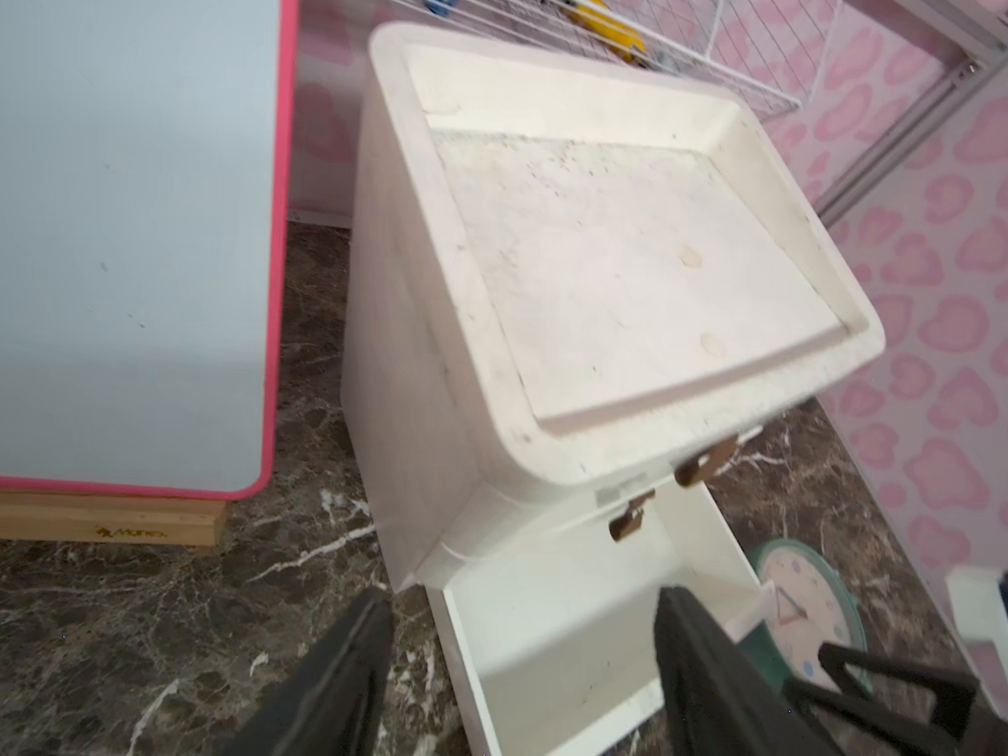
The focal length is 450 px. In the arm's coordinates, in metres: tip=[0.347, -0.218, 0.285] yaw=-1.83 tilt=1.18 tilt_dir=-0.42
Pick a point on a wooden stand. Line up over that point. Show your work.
Wooden stand: pixel (25, 514)
Going straight down, the gripper lands at: (379, 698)
Gap right in the image ≈ -0.202 m
Gap up in the image ≈ 0.067 m
Image right, in the arm's axes = (cos(yaw), sin(yaw)) = (cos(-1.83), sin(-1.83)) = (-0.256, -0.967)
Image up, in the arm's axes = (-sin(yaw), cos(yaw)) = (0.967, -0.256)
Move = gap right · image right + gap up · image up = -0.202 · (-0.256, -0.967) + 0.067 · (0.967, -0.256) = (0.117, 0.178) m
Target = tip + move = (0.347, -0.218) + (0.117, 0.178) = (0.464, -0.040) m
Length of the move = √(0.117² + 0.178²) = 0.213 m
Lined up to begin with (within 0.02 m)? 0.213 ≥ 0.02, so no
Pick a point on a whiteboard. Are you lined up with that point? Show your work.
Whiteboard: pixel (96, 83)
Going straight down, the gripper lands at: (379, 698)
Gap right in the image ≈ -0.166 m
Gap up in the image ≈ 0.164 m
Image right, in the arm's axes = (cos(yaw), sin(yaw)) = (cos(-1.83), sin(-1.83)) = (-0.256, -0.967)
Image up, in the arm's axes = (-sin(yaw), cos(yaw)) = (0.967, -0.256)
Move = gap right · image right + gap up · image up = -0.166 · (-0.256, -0.967) + 0.164 · (0.967, -0.256) = (0.201, 0.119) m
Target = tip + move = (0.347, -0.218) + (0.201, 0.119) = (0.548, -0.099) m
Length of the move = √(0.201² + 0.119²) = 0.234 m
Lined up (within 0.02 m)? 0.234 ≥ 0.02, so no
